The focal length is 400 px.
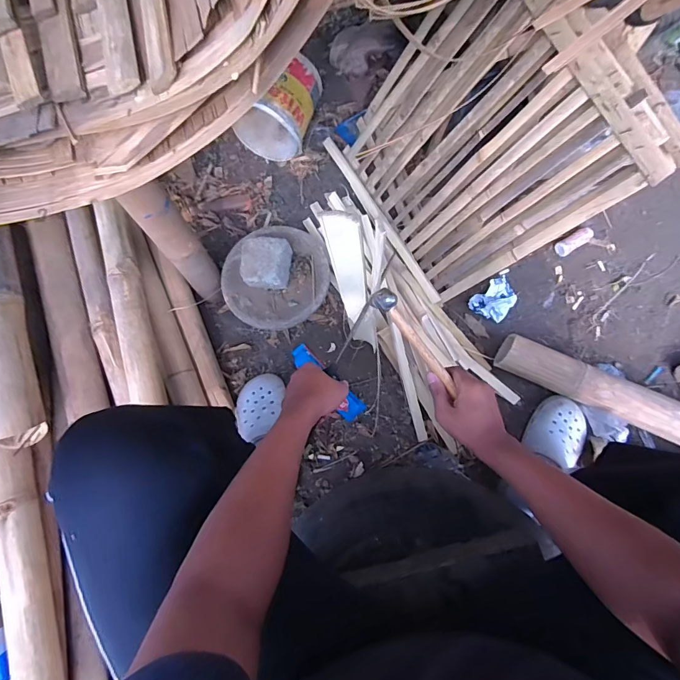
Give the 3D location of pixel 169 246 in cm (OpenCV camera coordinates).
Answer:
(-31.6, -17.6, 74.5)

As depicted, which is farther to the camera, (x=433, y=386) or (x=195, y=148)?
(x=433, y=386)

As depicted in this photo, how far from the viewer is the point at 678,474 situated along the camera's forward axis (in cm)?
48.9

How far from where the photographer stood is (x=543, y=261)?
0.940 meters

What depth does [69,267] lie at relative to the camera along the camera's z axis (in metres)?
0.844

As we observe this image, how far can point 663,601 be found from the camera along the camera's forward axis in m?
0.346

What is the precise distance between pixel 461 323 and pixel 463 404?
419mm

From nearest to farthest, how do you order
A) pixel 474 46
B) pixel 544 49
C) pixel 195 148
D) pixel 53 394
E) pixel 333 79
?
1. pixel 195 148
2. pixel 544 49
3. pixel 474 46
4. pixel 53 394
5. pixel 333 79

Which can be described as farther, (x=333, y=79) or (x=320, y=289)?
(x=333, y=79)

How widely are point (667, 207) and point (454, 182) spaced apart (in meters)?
0.574

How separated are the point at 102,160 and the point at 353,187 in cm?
74.2

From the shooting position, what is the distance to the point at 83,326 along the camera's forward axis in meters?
0.805

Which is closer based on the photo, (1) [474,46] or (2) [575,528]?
(2) [575,528]

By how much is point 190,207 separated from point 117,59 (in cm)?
77.6

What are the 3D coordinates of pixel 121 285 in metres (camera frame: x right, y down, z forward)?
(-0.426, -0.106, 0.785)

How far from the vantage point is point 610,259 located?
0.930 metres

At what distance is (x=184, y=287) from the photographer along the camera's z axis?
36.40 inches

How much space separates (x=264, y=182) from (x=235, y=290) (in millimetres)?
321

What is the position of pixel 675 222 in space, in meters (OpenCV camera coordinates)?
(0.814, -0.286, 0.927)

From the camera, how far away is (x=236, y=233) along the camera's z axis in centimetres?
101.2

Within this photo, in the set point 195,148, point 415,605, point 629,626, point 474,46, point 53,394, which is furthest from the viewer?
point 53,394

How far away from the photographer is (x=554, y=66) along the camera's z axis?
15.27 inches

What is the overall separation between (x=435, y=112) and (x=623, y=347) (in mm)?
673
